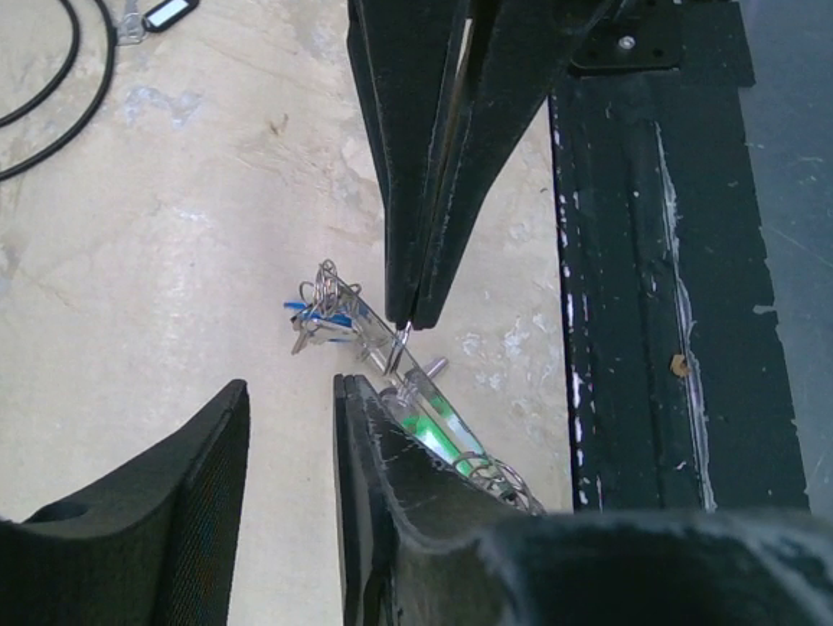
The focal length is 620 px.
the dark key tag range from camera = 45.8 cm
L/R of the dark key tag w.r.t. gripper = left
